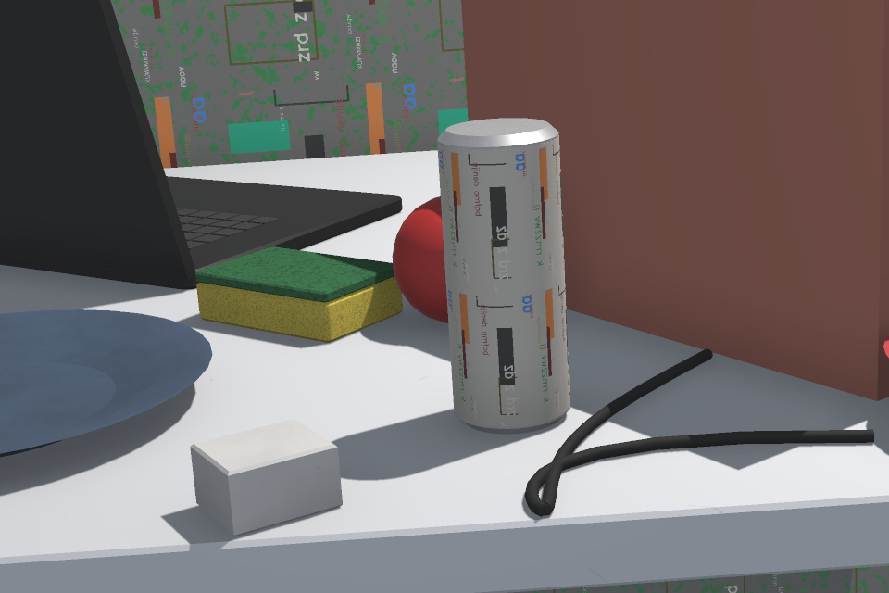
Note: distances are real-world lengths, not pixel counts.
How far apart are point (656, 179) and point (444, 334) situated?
0.470ft

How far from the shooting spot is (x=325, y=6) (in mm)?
1323

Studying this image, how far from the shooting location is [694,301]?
30.26 inches

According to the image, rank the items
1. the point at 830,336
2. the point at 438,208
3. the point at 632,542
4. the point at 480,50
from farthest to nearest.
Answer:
the point at 480,50
the point at 438,208
the point at 830,336
the point at 632,542

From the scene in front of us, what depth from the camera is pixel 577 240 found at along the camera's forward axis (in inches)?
32.85

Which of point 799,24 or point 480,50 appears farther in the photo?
point 480,50

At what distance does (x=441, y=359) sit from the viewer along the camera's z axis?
78.0 cm

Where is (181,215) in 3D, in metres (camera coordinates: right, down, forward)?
(-0.192, -0.059, 1.101)

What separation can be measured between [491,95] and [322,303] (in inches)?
6.34

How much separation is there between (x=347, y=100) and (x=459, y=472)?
2.491 feet

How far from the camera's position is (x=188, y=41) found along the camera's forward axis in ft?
4.355

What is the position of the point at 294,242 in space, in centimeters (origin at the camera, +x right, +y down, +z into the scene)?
(-10.1, -3.7, 102.1)

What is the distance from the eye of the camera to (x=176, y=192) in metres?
1.187

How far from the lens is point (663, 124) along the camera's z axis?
760 mm

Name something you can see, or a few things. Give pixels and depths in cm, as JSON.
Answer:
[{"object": "sponge", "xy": [299, 293], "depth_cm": 82.1}]

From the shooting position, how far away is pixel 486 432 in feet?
2.219

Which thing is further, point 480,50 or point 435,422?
point 480,50

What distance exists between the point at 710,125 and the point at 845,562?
0.236 meters
